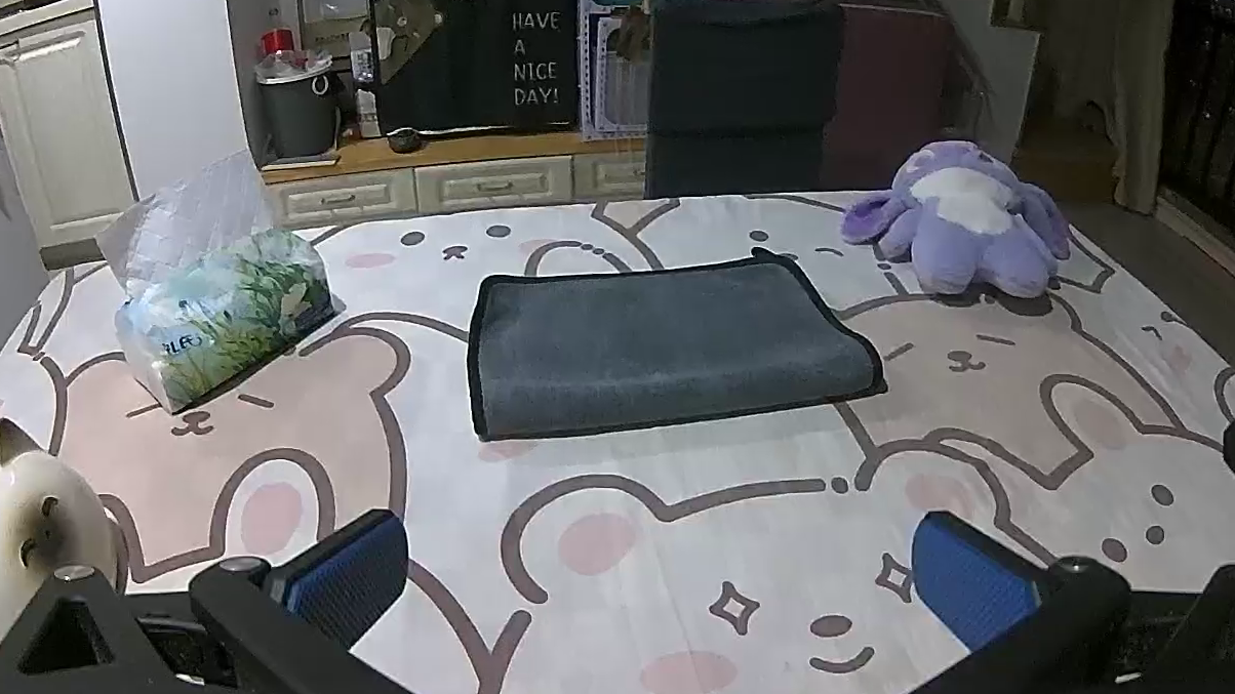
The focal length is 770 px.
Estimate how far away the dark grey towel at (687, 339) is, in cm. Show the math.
Actual size: about 30.3 cm
Opposite edges: (466, 363), (844, 323)
Apparent size = sqrt((844 - 466)^2 + (363 - 323)^2) = 380 px
Depth = focal length * actual size / apparent size = 770 * 30.3 / 380 = 61.4 cm
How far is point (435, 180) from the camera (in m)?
2.219
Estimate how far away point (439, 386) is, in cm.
55.9
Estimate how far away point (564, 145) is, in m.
2.283
